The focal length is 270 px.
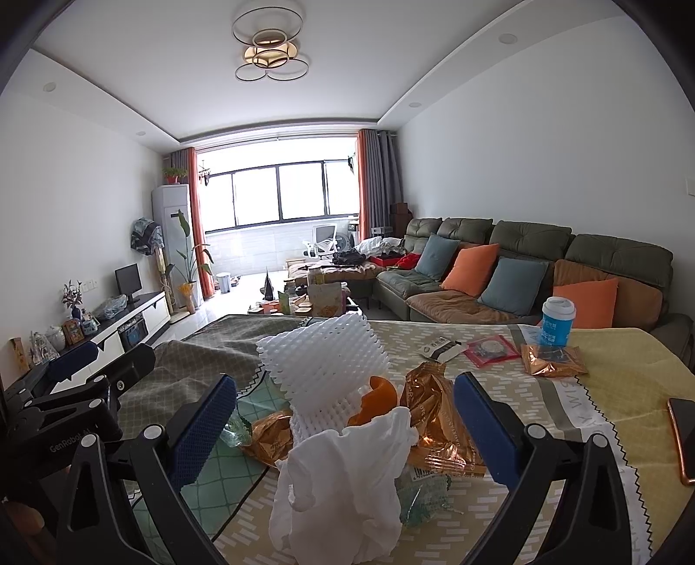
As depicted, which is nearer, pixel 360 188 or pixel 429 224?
pixel 429 224

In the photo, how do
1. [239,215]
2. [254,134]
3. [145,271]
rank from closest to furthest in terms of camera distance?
[145,271], [254,134], [239,215]

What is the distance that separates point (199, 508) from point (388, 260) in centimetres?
266.4

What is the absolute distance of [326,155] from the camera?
4.58 m

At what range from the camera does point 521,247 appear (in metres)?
1.44

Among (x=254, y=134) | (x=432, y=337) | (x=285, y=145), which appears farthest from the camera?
(x=285, y=145)

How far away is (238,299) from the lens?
3.44 meters

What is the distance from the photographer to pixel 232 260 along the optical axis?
4.67 meters

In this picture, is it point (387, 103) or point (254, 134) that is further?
point (254, 134)

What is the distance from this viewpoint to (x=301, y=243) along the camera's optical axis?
4.91 m

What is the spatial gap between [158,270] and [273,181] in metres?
2.89

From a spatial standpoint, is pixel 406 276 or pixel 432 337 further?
pixel 406 276

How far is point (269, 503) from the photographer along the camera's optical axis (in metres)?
0.15

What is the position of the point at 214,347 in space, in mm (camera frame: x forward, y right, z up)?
(384, -203, -74)

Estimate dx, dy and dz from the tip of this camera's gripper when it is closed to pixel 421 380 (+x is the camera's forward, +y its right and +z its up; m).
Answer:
(0.055, 0.056, -0.022)

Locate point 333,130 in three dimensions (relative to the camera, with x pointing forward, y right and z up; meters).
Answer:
(3.433, -0.144, 2.542)

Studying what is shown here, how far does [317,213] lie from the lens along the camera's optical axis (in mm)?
4991

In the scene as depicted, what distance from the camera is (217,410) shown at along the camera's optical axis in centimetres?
8.6

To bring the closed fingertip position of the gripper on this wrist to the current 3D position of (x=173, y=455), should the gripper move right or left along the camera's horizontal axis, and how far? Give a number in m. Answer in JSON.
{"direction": "left", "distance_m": 0.050}

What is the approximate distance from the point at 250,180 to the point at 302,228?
4.674ft

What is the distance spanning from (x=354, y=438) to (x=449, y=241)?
87.12 inches

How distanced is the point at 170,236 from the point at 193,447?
358.5 cm

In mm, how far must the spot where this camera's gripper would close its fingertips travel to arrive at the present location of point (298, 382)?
86

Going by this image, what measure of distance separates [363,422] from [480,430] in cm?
10.8

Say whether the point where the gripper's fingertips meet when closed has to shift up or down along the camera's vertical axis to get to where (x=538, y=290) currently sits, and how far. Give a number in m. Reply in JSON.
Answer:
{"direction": "up", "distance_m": 0.092}

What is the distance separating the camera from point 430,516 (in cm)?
12.3

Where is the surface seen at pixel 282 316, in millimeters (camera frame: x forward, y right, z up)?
(503, -117, -31)
